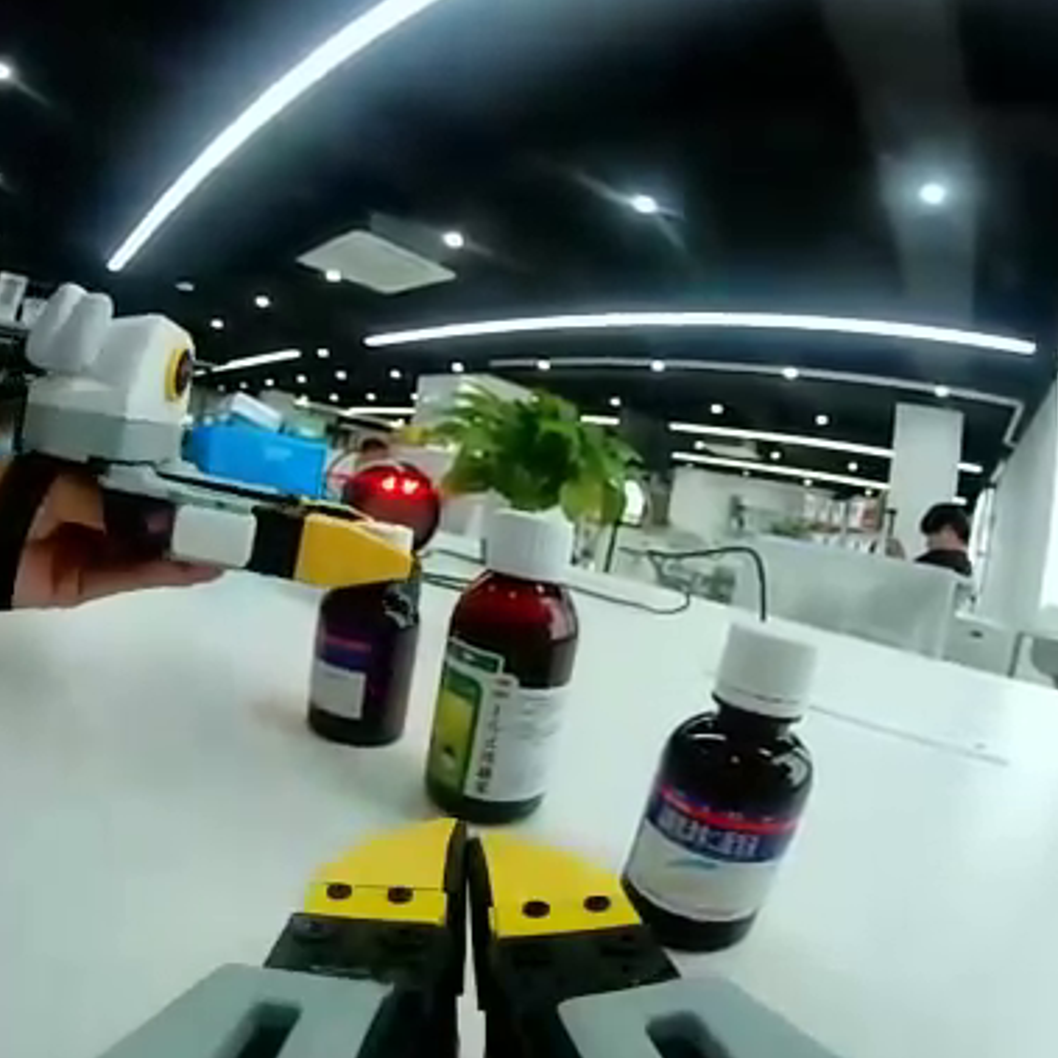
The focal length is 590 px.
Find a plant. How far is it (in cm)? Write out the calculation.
Pixel: (526, 450)
Endpoints: (437, 427), (627, 475)
Span in the image = √((627 − 437)² + (475 − 427)²) = 196 px
Real span ≈ 32.7 cm
Distance = focal length × real span ÷ span in the image = 590 × 32.7 ÷ 196 = 98.4 cm
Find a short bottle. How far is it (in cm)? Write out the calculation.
Pixel: (364, 651)
Endpoints: (316, 648), (413, 659)
Span in the image = √((413 − 316)² + (659 − 648)²) = 98 px
Real span ≈ 4.5 cm
Distance = focal length × real span ÷ span in the image = 590 × 4.5 ÷ 98 = 27.1 cm
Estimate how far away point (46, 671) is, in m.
0.237
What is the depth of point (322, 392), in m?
5.407
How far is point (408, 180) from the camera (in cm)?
307.2
